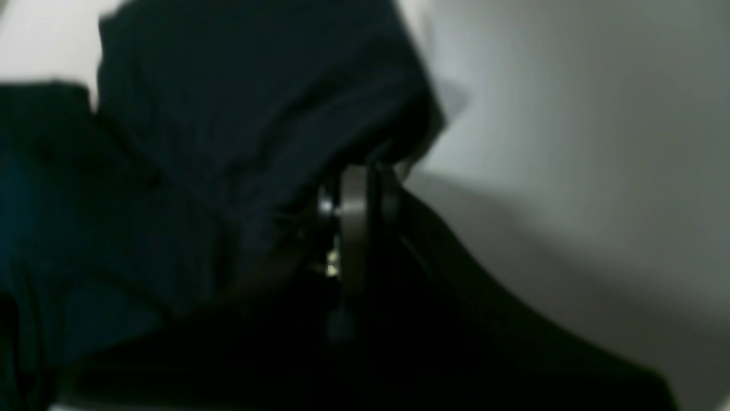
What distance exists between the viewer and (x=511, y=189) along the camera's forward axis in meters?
0.096

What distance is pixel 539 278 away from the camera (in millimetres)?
92

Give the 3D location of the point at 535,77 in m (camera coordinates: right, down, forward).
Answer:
(0.053, -0.040, 0.096)

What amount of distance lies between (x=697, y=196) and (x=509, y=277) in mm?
51

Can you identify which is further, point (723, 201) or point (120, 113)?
point (120, 113)

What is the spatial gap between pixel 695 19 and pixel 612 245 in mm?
64

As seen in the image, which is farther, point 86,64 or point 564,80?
point 86,64

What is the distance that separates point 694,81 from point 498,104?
0.048m

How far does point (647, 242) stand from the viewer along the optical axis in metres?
0.083

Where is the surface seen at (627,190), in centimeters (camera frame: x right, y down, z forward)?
(7.2, -0.4, 8.5)

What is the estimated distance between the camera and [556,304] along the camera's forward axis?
0.090 m

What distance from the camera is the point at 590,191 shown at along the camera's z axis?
3.49 inches

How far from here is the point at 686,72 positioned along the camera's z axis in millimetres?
82

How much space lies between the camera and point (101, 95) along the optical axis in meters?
0.191

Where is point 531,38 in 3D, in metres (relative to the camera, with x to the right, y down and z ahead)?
(0.052, -0.052, 0.097)

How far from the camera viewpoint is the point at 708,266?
3.06 inches

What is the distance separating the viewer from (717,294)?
3.02 inches

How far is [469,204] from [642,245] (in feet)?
0.151

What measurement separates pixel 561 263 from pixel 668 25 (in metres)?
0.071

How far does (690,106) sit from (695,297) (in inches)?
1.96
